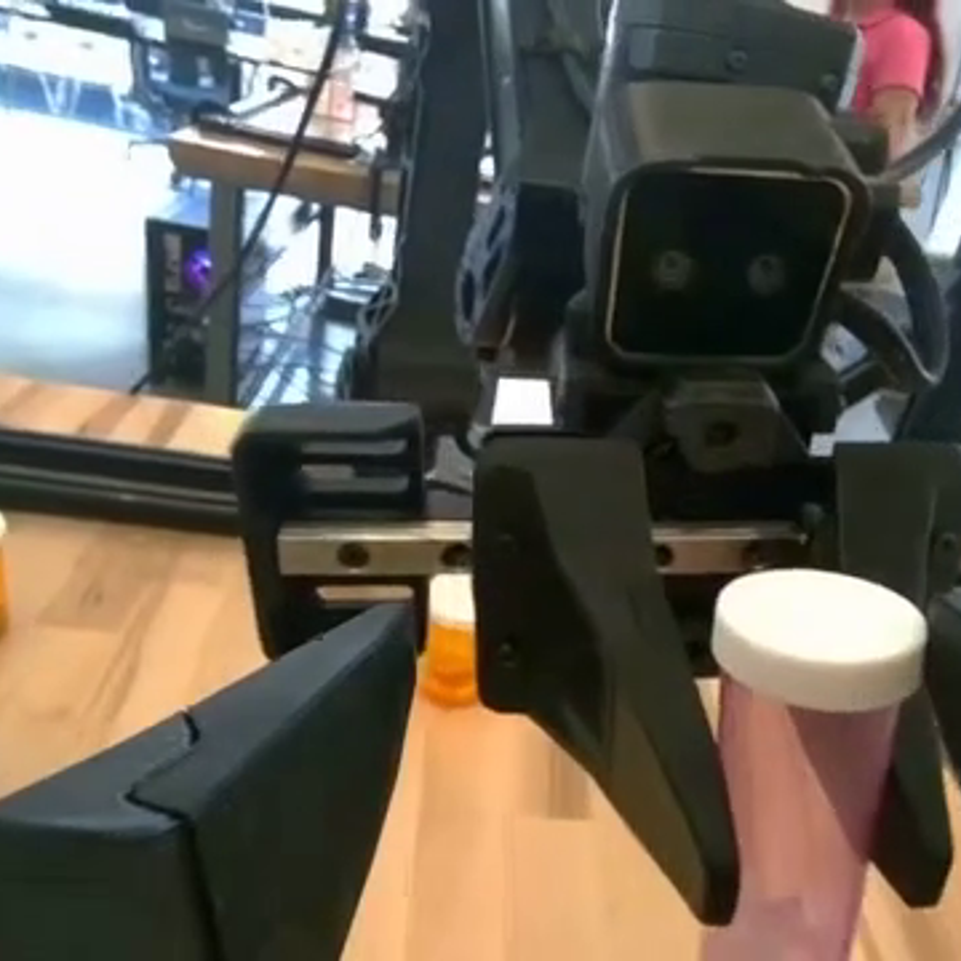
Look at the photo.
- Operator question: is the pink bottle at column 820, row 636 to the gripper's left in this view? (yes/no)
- no
